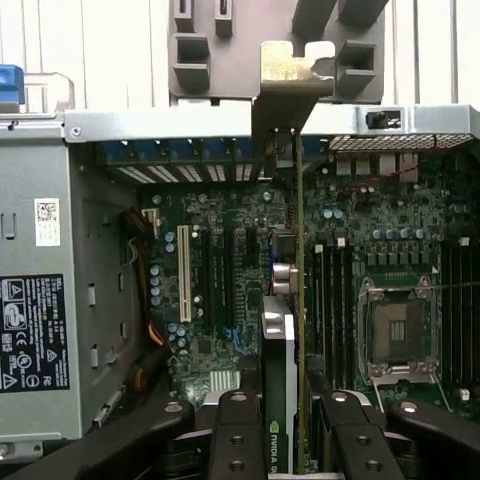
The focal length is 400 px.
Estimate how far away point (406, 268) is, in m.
0.372
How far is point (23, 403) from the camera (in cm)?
21.4
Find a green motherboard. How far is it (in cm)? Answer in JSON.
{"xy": [391, 230], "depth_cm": 36.3}
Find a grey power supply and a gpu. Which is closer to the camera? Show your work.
Grey power supply: at (14, 301), depth ≈ 21.1 cm
Gpu: at (277, 340), depth ≈ 13.1 cm
Compare the depths: 13.1 < 21.1
Answer: gpu
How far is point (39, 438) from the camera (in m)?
0.214
